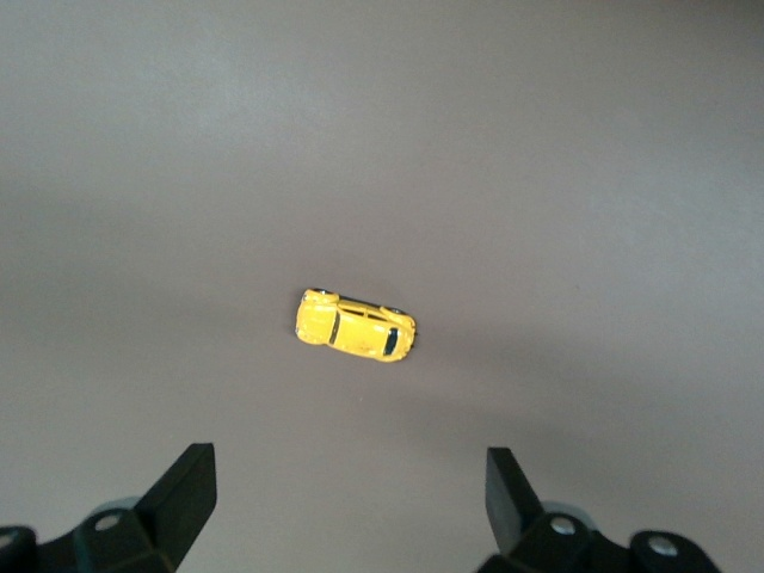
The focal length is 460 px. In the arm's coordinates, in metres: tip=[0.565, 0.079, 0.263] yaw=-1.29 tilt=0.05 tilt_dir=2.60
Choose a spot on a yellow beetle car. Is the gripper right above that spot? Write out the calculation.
Yellow beetle car: at (356, 327)
Going straight down, the gripper lands at: (379, 316)
Offset right in the image ≈ -0.019 m
Offset up in the image ≈ -0.008 m
Image right, in the arm's axes = (cos(yaw), sin(yaw)) = (cos(-1.29), sin(-1.29)) = (0.277, -0.961)
Image up, in the arm's axes = (-sin(yaw), cos(yaw)) = (0.961, 0.277)
Move = offset right × image right + offset up × image up = -0.019 × (0.277, -0.961) + (-0.008) × (0.961, 0.277) = (-0.013, 0.016) m
New position = tip + move = (0.565, 0.079) + (-0.013, 0.016) = (0.552, 0.095) m
Distance to move = √((-0.013)² + 0.016²) = 0.021 m
Lined up (within 0.02 m)? 0.021 ≥ 0.02, so no
